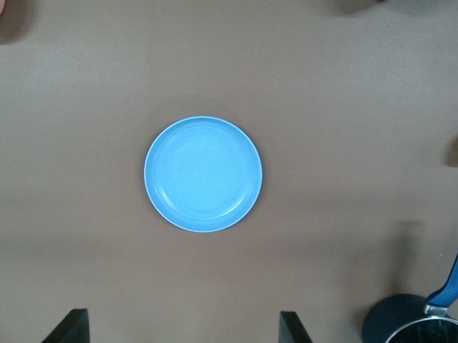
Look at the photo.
the blue plate distance from lens - 22.2 inches
the blue plate span across - 7.9 inches
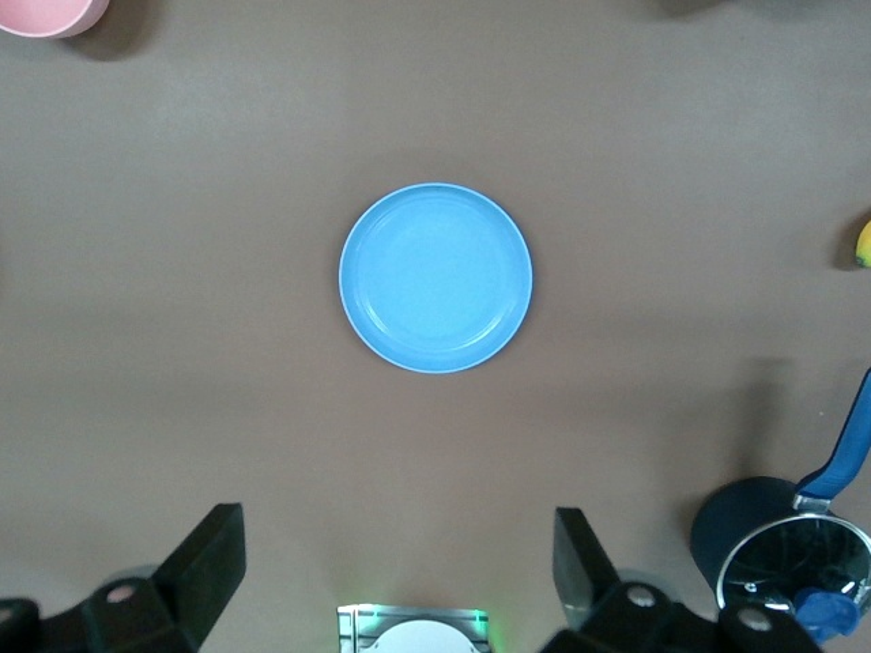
the blue plate distance from lens - 22.1 inches
